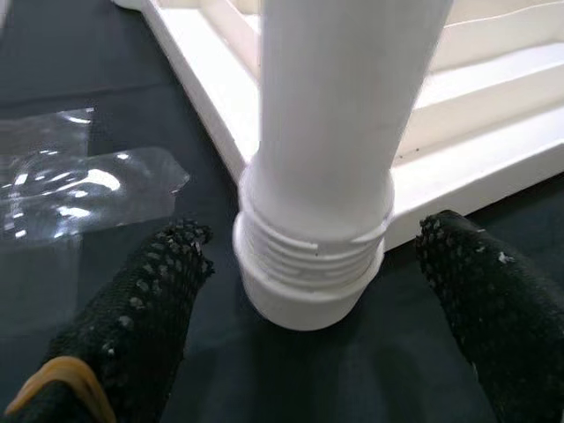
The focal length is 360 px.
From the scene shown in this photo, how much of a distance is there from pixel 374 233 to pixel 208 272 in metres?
0.047

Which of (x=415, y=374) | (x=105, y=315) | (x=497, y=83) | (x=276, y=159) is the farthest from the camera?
(x=497, y=83)

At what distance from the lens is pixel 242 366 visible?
136 millimetres

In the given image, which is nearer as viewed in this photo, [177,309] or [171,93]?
[177,309]

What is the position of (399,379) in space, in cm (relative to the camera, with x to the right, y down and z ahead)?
(4.4, 6.5, 13.6)

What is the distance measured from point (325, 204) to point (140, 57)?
27.0cm

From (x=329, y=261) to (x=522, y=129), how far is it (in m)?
0.189

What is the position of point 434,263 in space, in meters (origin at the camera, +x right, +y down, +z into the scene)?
(0.038, 0.014, 0.089)

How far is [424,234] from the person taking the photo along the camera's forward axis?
94 millimetres

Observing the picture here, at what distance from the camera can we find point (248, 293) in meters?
0.133

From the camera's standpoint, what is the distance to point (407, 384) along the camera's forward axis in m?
0.134

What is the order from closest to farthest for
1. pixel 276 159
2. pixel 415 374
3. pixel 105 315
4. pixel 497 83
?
pixel 105 315 → pixel 276 159 → pixel 415 374 → pixel 497 83

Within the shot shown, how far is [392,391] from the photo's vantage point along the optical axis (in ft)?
0.436

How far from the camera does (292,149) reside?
79mm

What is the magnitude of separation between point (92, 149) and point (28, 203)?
4.8cm

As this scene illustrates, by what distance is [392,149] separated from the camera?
8.5 centimetres

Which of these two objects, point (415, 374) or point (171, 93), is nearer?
point (415, 374)

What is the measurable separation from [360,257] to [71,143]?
19.2 centimetres

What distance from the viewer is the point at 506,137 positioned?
0.211 metres

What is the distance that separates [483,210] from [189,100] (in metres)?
0.194

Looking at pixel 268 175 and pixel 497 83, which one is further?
pixel 497 83

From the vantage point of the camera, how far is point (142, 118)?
0.772ft

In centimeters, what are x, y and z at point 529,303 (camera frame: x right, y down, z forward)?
(4.3, 1.7, 6.2)
